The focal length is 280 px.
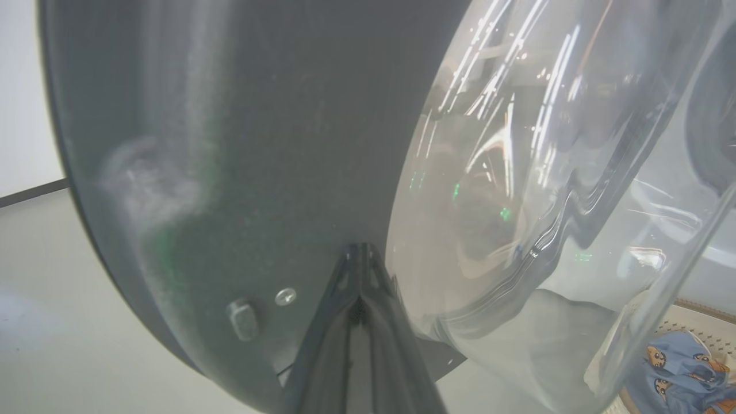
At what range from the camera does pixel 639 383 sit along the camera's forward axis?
0.405 meters
